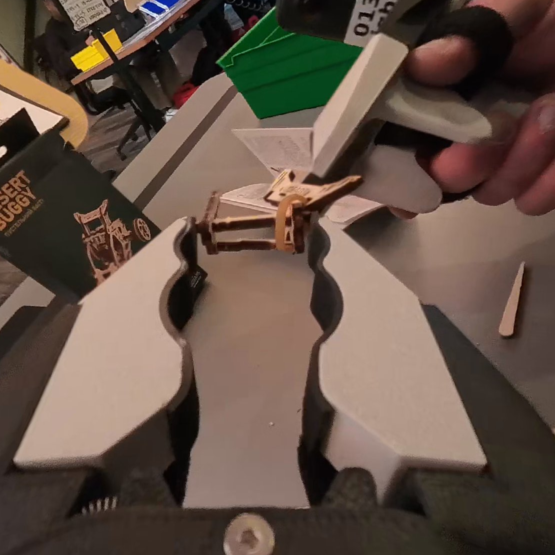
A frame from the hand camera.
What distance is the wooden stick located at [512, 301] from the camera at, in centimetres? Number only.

23.5

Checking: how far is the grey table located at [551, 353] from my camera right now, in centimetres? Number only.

21.4

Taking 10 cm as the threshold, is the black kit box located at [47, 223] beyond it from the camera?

yes

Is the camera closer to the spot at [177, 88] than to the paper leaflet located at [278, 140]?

no

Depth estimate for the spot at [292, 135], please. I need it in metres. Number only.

0.339

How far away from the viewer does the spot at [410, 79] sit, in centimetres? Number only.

16.2

